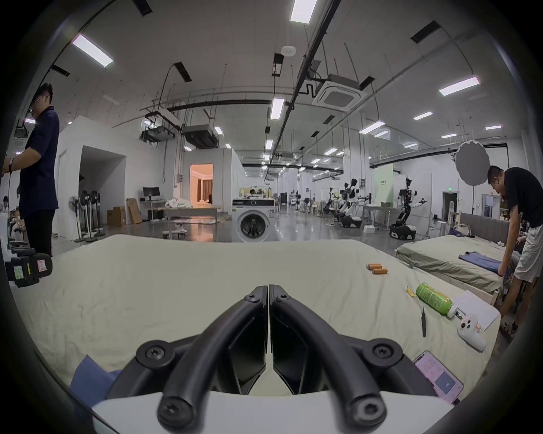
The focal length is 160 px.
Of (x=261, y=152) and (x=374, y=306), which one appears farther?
(x=261, y=152)

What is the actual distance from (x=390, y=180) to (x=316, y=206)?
13.191 feet

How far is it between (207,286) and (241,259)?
0.925ft

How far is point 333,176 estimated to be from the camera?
7700mm

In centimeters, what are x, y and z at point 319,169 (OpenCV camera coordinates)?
(246.4, -247.0, 782.2)

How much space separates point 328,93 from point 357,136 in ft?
15.322

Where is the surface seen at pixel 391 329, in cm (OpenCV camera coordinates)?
(30.2, 28.0, 26.2)

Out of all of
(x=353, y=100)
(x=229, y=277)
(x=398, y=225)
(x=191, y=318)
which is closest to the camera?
(x=191, y=318)

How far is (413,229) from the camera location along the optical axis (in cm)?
297.5

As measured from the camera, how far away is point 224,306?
404 millimetres

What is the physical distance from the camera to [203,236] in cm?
345.8

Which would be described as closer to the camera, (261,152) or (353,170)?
(353,170)

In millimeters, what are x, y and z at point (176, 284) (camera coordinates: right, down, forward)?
(-344, 242, 481)

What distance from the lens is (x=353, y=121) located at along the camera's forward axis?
6.227 meters

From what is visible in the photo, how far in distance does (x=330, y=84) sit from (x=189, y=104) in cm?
402.8

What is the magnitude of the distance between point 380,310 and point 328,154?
8.941 metres

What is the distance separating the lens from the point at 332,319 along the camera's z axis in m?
0.348

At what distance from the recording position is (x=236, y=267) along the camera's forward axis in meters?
0.679

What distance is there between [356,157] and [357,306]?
25.310ft

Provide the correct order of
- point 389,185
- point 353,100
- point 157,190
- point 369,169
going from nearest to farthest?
point 353,100 → point 389,185 → point 157,190 → point 369,169

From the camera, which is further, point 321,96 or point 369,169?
point 369,169

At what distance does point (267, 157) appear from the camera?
8023mm

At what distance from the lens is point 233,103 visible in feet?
13.010
